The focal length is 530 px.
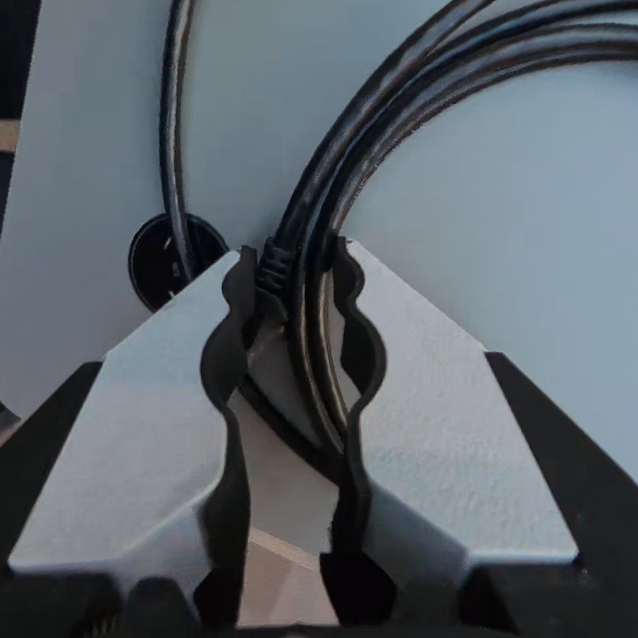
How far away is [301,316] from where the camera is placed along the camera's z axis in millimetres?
152

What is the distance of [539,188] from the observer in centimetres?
14.4

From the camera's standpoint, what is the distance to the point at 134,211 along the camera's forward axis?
166mm

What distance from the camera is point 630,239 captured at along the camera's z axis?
144mm

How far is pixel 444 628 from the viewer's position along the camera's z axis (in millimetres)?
55

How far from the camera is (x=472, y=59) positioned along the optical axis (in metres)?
0.134

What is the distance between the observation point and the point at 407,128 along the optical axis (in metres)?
0.140

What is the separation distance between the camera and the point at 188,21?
0.141 m

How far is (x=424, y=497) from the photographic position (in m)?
0.072
